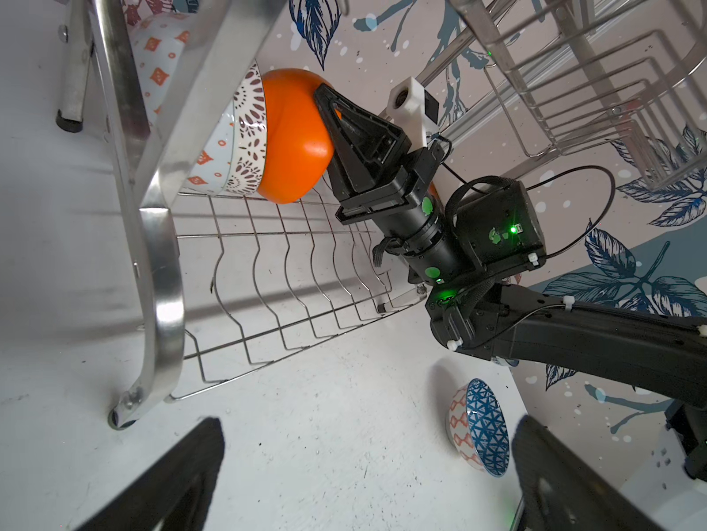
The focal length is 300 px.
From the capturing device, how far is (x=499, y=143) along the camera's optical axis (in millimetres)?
734

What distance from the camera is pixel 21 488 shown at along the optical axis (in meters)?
0.177

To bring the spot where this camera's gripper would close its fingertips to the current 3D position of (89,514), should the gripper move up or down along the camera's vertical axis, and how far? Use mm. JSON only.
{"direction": "down", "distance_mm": 91}

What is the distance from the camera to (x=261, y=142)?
0.222 meters

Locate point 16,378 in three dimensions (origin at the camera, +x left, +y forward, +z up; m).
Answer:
(0.202, 0.190, -0.063)

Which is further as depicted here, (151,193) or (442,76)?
(442,76)

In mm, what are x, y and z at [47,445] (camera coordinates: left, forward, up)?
(182, 189, -100)

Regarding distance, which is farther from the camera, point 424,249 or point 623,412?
point 623,412

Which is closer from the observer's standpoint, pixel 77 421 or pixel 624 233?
pixel 77 421

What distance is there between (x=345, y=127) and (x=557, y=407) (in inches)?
30.76

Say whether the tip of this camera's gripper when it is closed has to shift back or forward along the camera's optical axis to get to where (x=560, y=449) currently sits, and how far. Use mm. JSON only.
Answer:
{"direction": "back", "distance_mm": 19}

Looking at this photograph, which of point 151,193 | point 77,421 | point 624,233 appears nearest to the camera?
point 151,193

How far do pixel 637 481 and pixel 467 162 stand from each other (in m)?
0.679

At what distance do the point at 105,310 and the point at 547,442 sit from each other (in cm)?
28.0

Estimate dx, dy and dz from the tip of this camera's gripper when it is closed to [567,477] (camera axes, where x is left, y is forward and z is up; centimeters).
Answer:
(-4.6, -2.7, 0.2)

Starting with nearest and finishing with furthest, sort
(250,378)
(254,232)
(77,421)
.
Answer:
(77,421), (250,378), (254,232)

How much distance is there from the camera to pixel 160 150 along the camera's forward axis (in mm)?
110

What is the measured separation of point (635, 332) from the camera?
23.8 centimetres

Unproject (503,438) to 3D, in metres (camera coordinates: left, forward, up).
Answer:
(-0.231, 0.450, -0.246)

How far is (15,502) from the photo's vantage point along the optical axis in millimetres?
174

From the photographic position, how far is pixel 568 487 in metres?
0.068

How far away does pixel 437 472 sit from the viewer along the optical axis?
40.1cm

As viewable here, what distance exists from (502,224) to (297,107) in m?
0.190

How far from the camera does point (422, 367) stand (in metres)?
0.465

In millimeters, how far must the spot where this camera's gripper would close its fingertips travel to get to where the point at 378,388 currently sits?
309

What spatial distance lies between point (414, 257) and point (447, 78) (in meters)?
0.536

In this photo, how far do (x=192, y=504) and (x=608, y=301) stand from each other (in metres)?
0.784
